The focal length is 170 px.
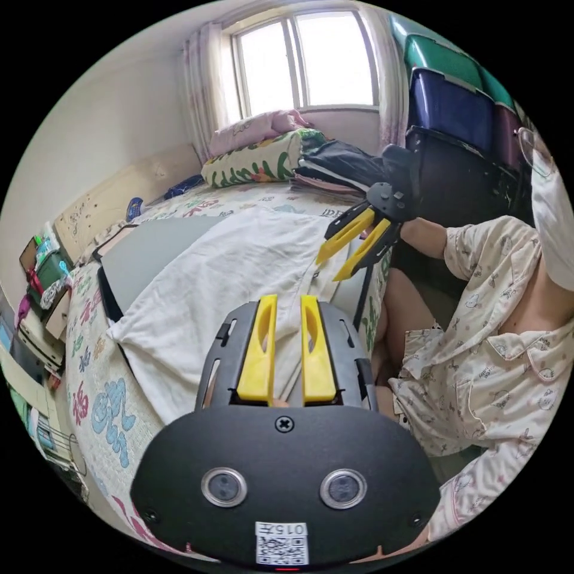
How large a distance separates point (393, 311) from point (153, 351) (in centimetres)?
67.4

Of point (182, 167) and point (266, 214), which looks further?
point (182, 167)

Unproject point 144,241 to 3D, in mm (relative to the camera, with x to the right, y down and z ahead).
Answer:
(-739, -258, 637)

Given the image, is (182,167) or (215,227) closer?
(215,227)

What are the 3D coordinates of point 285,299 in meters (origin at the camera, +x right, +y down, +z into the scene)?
(-0.008, 0.011, 0.269)

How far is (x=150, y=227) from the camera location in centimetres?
80.8

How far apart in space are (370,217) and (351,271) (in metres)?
0.088

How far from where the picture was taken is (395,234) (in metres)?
0.192

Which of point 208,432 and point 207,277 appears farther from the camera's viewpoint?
point 207,277

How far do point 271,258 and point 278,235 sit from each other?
0.091 metres

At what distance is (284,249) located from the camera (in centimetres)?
35.2

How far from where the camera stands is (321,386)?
0.208 feet

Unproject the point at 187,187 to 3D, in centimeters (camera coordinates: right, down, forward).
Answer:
(-123.5, -126.2, 155.3)

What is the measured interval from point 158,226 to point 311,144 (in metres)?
1.132

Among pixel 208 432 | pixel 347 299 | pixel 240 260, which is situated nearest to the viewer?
pixel 208 432

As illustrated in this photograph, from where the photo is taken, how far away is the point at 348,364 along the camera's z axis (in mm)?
72

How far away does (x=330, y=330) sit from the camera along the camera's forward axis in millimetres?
90

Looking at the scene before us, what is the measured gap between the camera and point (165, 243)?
0.553 metres

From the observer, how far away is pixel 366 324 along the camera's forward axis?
0.990ft

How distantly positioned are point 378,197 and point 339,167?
54.2 centimetres

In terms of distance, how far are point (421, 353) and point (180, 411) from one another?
1.994ft

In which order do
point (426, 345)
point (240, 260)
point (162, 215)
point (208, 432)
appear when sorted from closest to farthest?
point (208, 432) < point (240, 260) < point (426, 345) < point (162, 215)

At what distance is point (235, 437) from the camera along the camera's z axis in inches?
1.57
